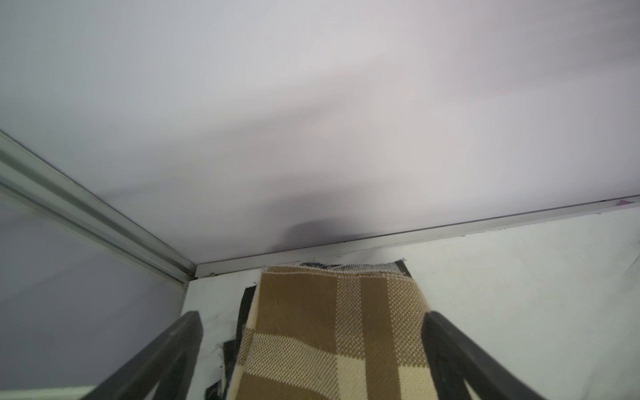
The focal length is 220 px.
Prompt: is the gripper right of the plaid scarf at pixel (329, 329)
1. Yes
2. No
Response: 2. No

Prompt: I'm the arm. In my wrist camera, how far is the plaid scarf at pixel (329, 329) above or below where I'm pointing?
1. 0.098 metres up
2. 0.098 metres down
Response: 2. 0.098 metres down

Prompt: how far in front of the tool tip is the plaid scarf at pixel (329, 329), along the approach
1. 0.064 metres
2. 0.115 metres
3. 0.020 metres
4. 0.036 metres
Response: 1. 0.064 metres

